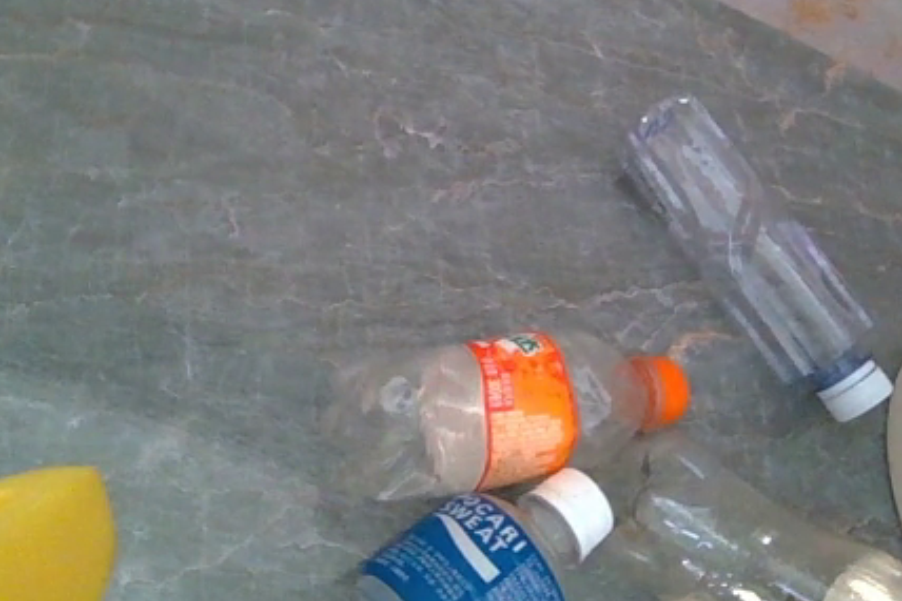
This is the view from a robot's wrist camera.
[request] If the gripper drifted off the orange-cap bottle at (504,412) and ended up over the white cap at (856,393), which way did it drift, right or left? Format: JSON
[reply] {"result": "right"}
[request] If you nudge a selection box from the white cap at (856,393) to the orange-cap bottle at (504,412) on this image using arrow keys, do you press right or left? Format: JSON
[reply] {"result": "left"}
[request] If the photo is cropped starting at the upper edge, would the blue-label bottle at (475,591) be removed before the white cap at (856,393)? Format: JSON
[reply] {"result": "no"}
[request] Scanning the photo from top to bottom, do you reach the blue-label bottle at (475,591) before the orange-cap bottle at (504,412)? Format: JSON
[reply] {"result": "no"}
